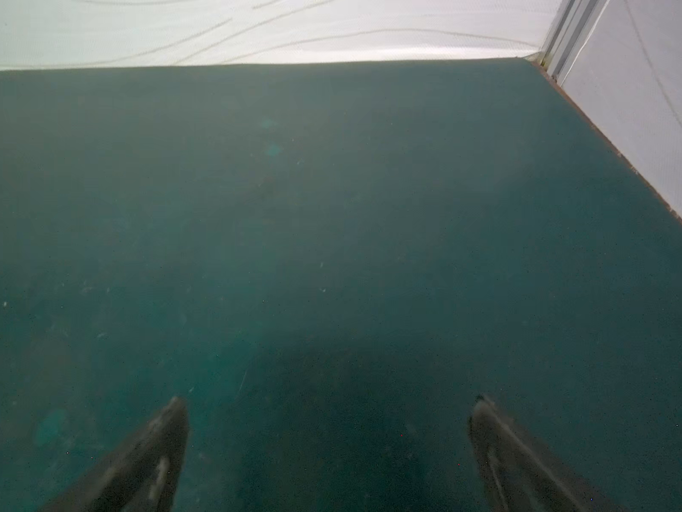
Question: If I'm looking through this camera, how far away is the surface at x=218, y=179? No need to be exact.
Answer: 24 cm

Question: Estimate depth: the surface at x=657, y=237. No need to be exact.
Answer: 22 cm

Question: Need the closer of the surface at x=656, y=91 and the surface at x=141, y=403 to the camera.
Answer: the surface at x=141, y=403

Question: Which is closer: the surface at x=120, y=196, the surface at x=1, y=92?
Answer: the surface at x=120, y=196

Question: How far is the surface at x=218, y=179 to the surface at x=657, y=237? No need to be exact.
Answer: 33 cm

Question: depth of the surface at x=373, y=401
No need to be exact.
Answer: 15 cm

